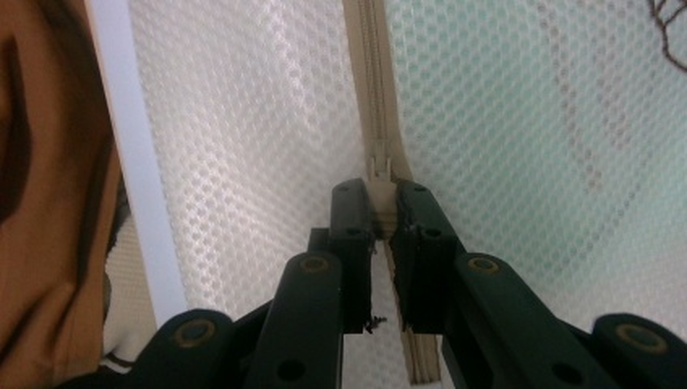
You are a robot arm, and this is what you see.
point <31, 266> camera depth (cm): 17.9
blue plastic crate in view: 0
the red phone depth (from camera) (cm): not found
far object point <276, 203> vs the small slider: point <276, 203>
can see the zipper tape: 1
